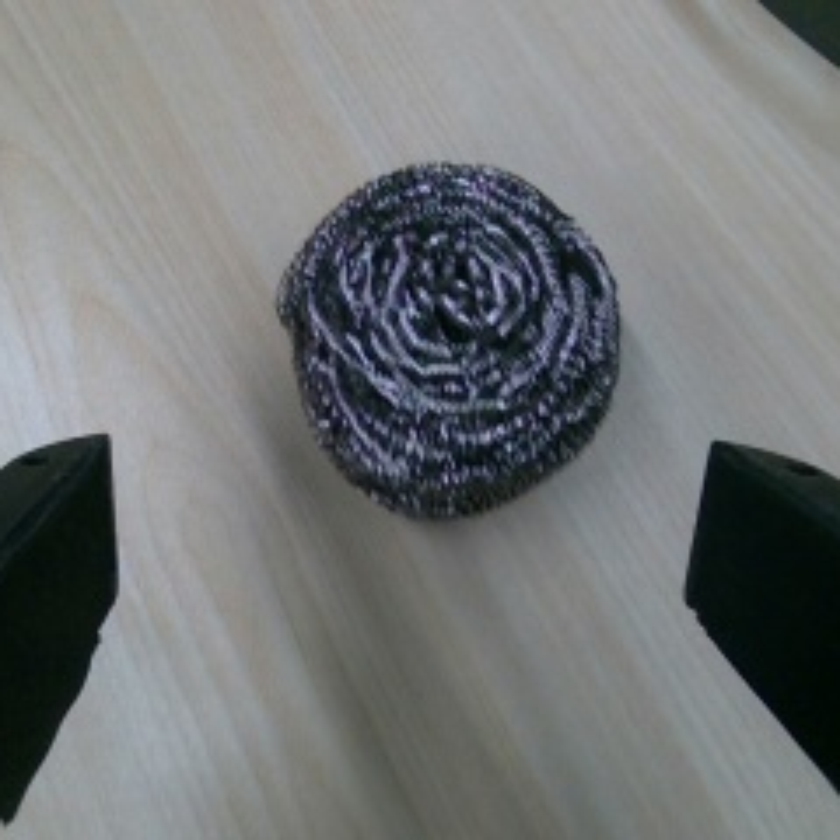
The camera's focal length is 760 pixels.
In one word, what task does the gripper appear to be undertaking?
Grasping
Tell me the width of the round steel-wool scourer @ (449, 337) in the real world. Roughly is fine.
6 cm.
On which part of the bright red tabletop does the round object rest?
The tabletop is pale wood-coloured, not red.
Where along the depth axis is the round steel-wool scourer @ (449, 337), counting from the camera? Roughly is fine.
12 cm.
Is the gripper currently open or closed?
The gripper is open.
